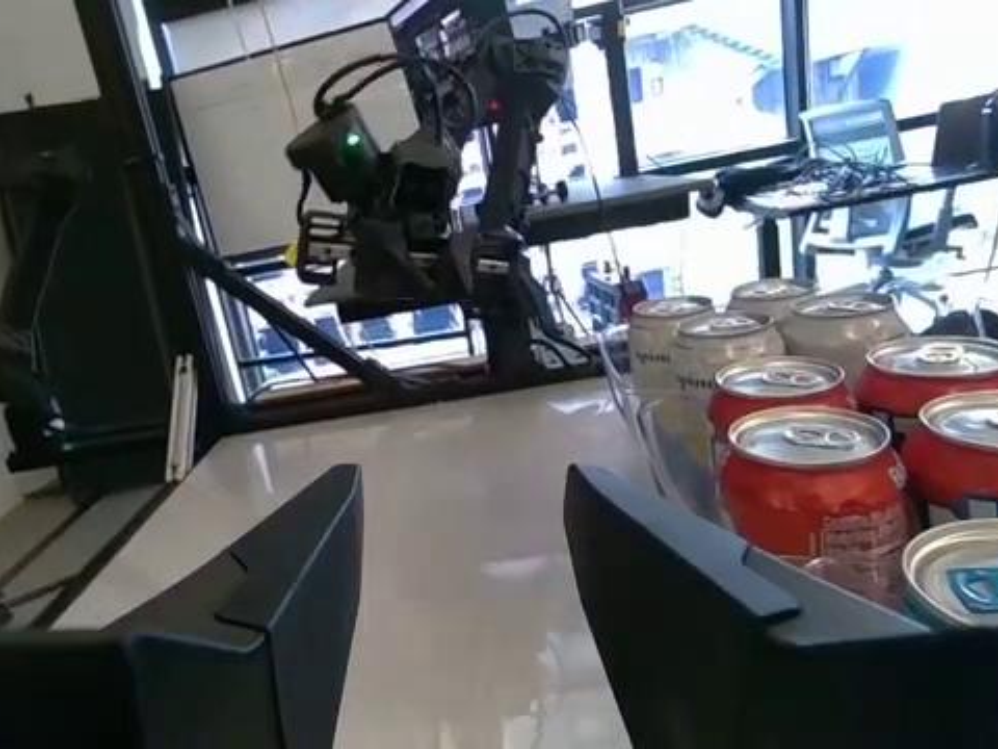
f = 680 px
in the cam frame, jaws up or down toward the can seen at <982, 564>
Down.
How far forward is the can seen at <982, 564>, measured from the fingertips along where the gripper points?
35 mm.
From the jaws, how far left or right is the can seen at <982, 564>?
Right: 124 mm.
